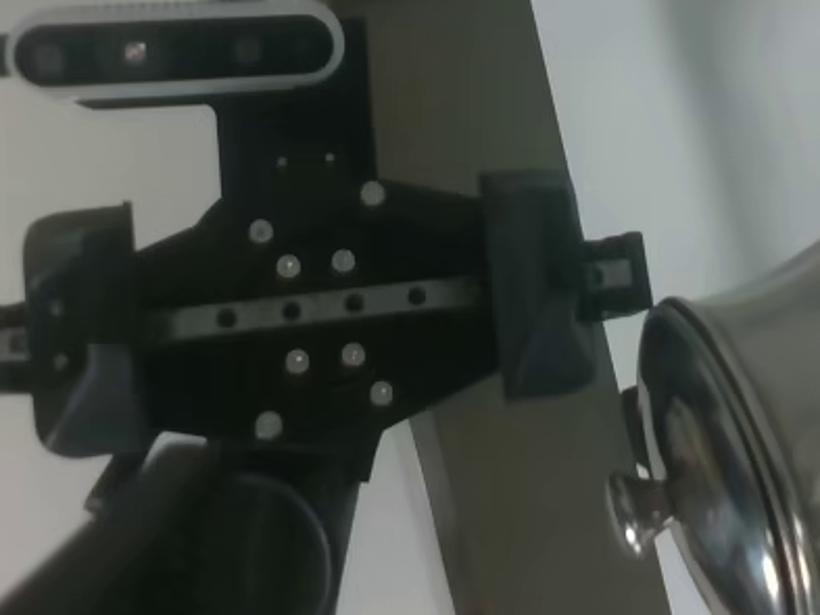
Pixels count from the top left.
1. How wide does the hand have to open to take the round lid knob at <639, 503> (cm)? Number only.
1.2
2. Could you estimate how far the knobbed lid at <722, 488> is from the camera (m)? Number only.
0.234
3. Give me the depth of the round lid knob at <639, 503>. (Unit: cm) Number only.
24.9
